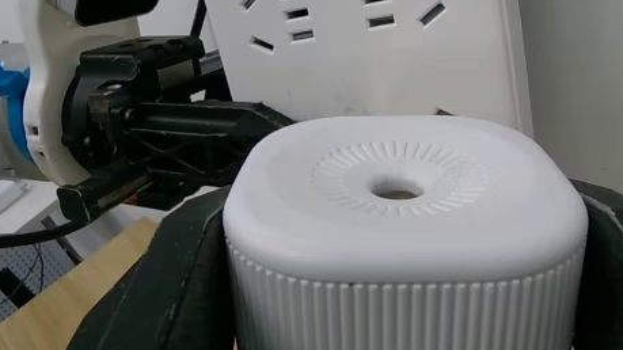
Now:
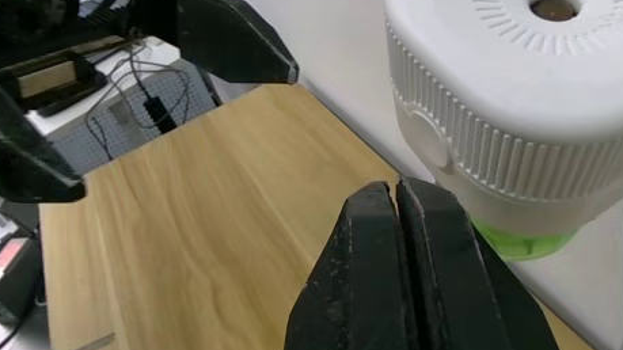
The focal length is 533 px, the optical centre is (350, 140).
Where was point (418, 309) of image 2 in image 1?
on the gripper
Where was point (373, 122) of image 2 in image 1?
hidden
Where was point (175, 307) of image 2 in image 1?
out of view
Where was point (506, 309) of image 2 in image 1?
on the gripper
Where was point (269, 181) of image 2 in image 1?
hidden
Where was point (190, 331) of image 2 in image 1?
out of view
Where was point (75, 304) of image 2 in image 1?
out of view
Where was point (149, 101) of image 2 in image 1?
out of view
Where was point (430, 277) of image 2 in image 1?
on the gripper
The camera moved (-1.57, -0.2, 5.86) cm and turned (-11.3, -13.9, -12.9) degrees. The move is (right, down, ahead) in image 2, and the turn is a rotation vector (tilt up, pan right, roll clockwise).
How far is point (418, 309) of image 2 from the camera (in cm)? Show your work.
Same point in image 1: it moves with the camera, so can't triangulate
Depth ≈ 6.8 cm
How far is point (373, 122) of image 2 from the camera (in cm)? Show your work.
Same point in image 1: hidden, so can't triangulate
Depth ≈ 48.6 cm
